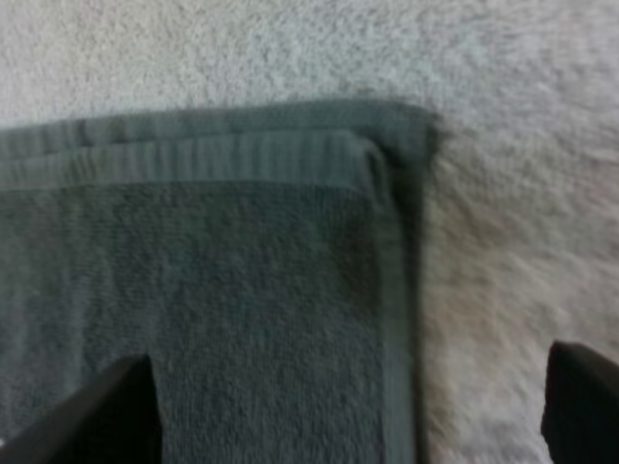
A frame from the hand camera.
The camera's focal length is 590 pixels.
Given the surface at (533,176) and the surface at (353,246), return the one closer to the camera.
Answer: The surface at (533,176)
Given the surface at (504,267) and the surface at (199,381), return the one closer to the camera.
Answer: The surface at (504,267)
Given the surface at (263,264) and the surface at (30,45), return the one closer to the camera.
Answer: The surface at (263,264)
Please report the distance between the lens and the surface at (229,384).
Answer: 8.0 inches
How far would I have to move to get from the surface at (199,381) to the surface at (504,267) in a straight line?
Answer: 4.8 inches
